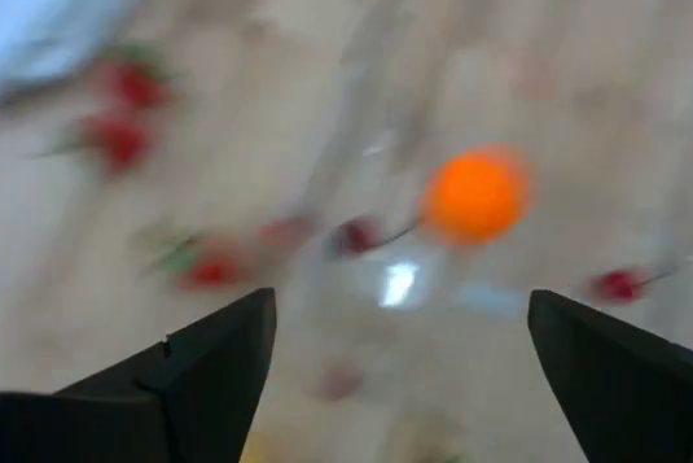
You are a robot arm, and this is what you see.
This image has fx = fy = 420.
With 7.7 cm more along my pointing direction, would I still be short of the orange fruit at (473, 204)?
yes
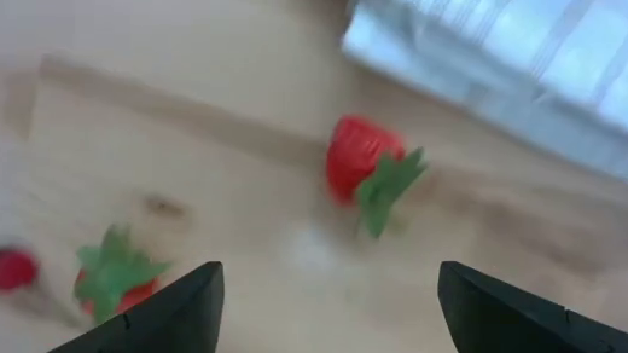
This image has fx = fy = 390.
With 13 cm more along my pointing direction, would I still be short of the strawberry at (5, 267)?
no
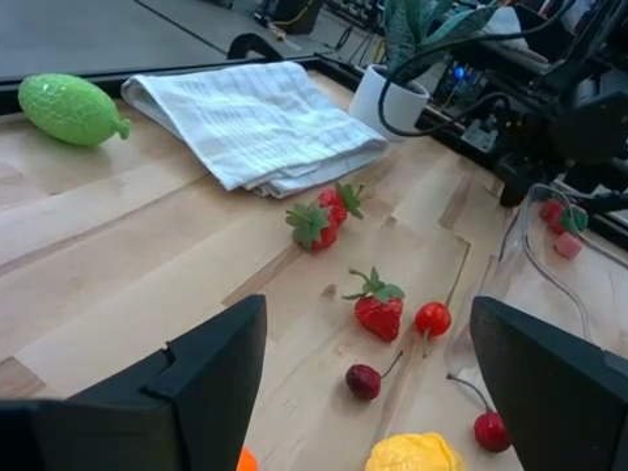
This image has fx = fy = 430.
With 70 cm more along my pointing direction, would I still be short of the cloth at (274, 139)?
no
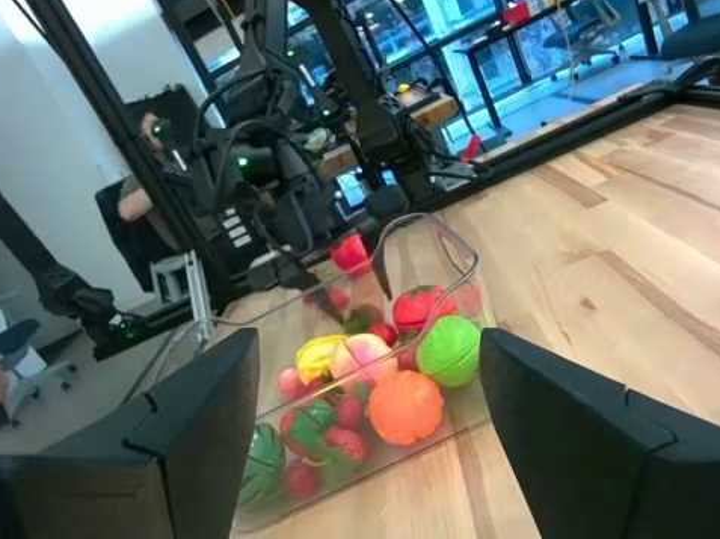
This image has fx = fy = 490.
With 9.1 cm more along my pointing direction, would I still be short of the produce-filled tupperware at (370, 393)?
yes
